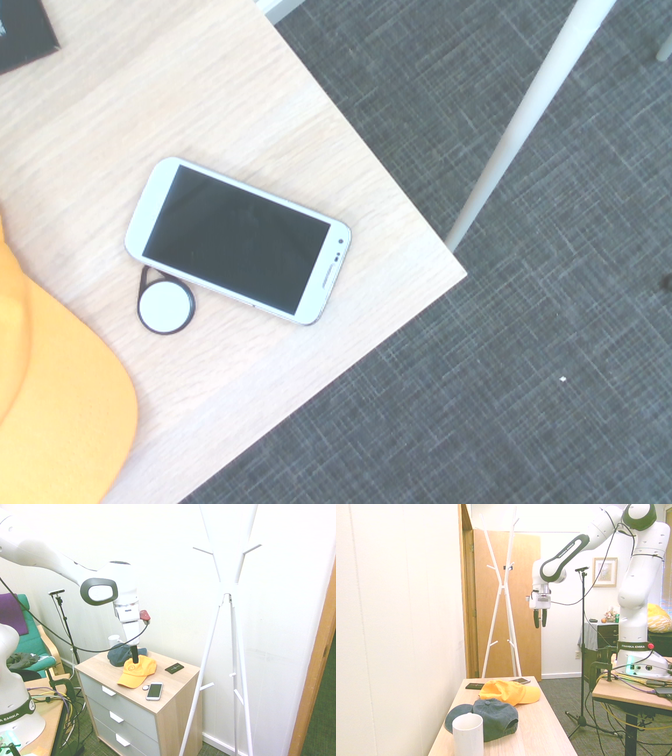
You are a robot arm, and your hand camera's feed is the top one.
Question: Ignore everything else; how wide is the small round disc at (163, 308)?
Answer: 1.4 inches.

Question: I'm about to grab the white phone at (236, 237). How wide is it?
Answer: 2.6 inches.

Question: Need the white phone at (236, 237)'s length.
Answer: 5.0 inches.

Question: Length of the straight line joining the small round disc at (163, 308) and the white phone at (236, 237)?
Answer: 2.4 inches.

